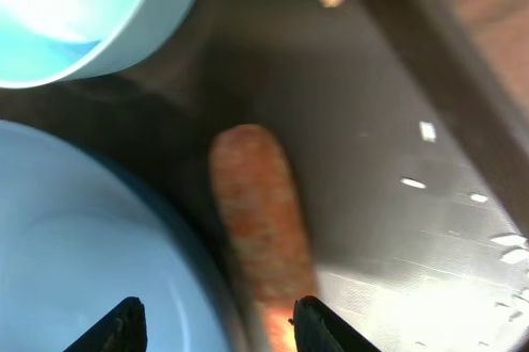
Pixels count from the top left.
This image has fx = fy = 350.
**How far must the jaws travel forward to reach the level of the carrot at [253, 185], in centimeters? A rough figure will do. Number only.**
3

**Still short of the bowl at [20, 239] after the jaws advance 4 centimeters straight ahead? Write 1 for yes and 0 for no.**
1

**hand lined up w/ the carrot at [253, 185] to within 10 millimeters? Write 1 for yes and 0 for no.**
0

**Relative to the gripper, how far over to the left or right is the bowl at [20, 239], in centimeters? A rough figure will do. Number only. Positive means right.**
-9

